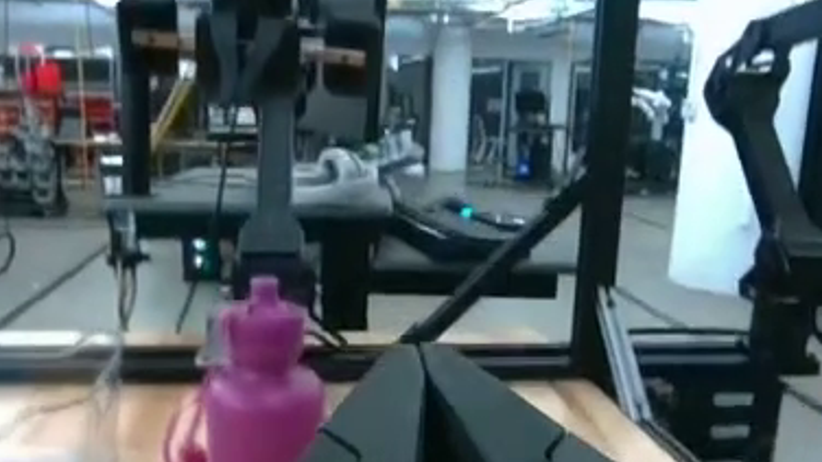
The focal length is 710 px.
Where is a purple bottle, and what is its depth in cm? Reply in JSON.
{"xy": [265, 395], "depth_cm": 41.8}
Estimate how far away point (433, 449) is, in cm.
8.8
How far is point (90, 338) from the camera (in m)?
0.894
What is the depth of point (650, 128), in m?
4.901
